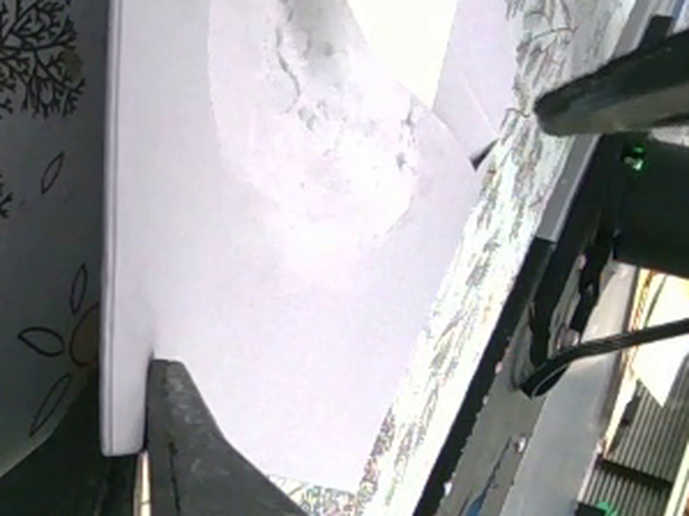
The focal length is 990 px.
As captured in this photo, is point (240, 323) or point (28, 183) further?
point (240, 323)

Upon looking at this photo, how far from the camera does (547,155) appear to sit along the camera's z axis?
40.1cm

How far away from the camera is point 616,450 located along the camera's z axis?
13.556 feet

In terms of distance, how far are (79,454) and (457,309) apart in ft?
0.803

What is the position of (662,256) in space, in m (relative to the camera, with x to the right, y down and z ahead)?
(0.145, -0.001, 0.497)

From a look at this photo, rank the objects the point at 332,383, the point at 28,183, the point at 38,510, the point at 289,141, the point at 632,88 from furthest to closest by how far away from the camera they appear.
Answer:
the point at 332,383
the point at 289,141
the point at 632,88
the point at 28,183
the point at 38,510

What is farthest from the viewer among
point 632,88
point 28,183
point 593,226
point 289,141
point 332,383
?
point 593,226

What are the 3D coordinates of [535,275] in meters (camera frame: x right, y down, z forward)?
(0.079, 0.007, 0.447)

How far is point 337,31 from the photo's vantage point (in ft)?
0.593

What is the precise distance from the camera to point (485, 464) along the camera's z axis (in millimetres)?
449

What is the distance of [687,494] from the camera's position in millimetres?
4023

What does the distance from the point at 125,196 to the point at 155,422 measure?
0.035 metres

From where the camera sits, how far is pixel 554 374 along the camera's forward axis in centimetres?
49.4

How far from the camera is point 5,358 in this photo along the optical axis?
122 mm

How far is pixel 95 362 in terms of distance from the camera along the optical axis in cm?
14.3

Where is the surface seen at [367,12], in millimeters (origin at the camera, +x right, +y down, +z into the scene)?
(4, -46, 189)

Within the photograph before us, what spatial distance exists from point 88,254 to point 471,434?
294 mm

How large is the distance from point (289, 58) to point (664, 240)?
362 mm

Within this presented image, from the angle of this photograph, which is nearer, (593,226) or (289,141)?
(289,141)

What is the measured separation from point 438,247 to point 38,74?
7.38 inches

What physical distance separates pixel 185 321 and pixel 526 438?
0.374 meters

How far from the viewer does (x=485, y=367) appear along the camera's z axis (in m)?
0.416
